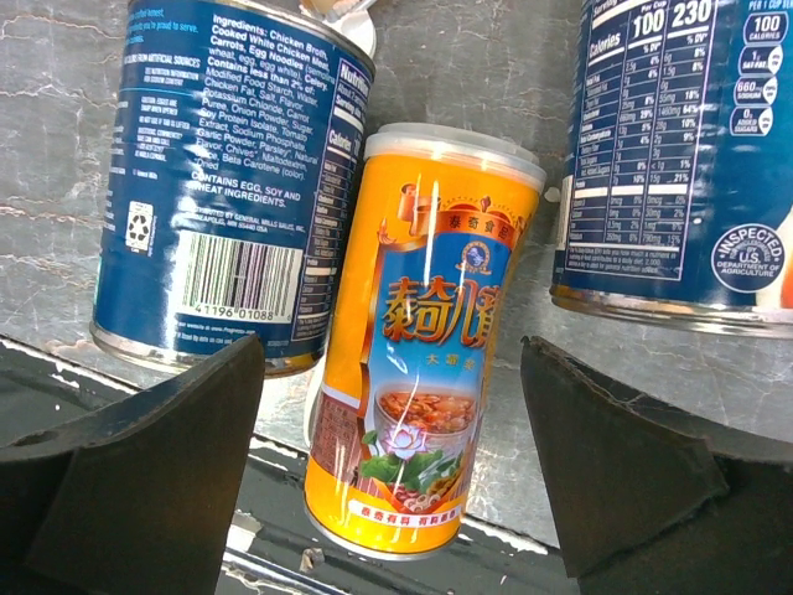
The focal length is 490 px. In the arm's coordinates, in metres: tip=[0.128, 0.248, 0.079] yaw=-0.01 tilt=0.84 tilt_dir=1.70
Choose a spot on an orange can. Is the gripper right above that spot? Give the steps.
Orange can: pixel (421, 334)
Where the gripper would land: (393, 350)
Offset right in the picture ≈ 0.009 m
Offset up in the picture ≈ 0.006 m
Picture right, in the arm's axes = (cos(yaw), sin(yaw)) = (cos(-0.01), sin(-0.01)) = (1.000, -0.010)
Picture up, in the arm's axes = (-sin(yaw), cos(yaw)) = (0.010, 1.000)
Move = offset right × picture right + offset up × picture up = 0.009 × (1.000, -0.010) + 0.006 × (0.010, 1.000) = (0.009, 0.006) m
Goal = tip + move = (0.128, 0.248) + (0.009, 0.006) = (0.137, 0.254) m
Distance to move = √(0.009² + 0.006²) = 0.011 m
Lined up (within 0.02 m)? 0.011 < 0.02, so yes
